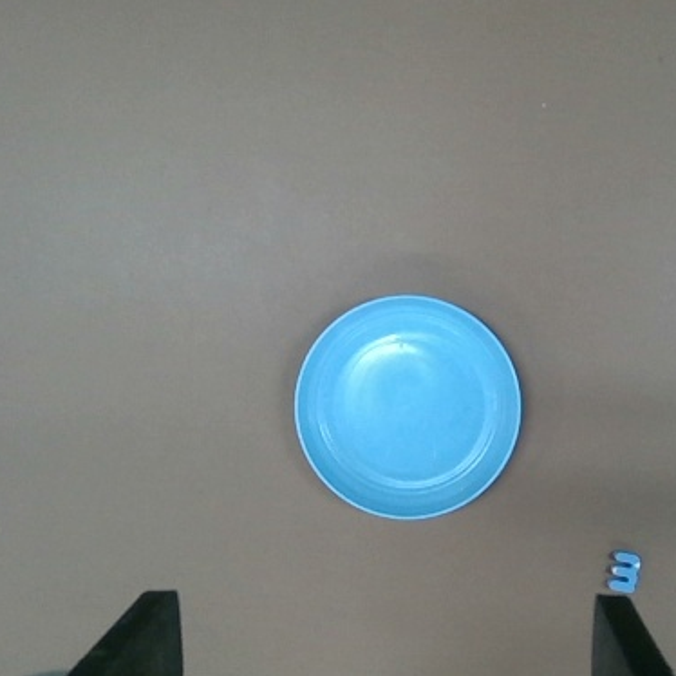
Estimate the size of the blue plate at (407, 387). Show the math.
Actual size ≈ 19.9 cm
Opposite edges: (295, 407), (519, 407)
Apparent size = 519 − 295 = 224 px
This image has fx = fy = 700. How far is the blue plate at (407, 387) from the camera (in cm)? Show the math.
Distance from the camera = focal length × actual size ÷ apparent size = 700 × 19.9 ÷ 224 = 62.2 cm
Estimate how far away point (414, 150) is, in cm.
62.7
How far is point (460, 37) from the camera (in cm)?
61.9
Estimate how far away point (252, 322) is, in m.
0.64
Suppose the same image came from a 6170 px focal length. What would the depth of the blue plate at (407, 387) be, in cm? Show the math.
Distance from the camera = focal length × actual size ÷ apparent size = 6170 × 19.9 ÷ 224 = 548.1 cm
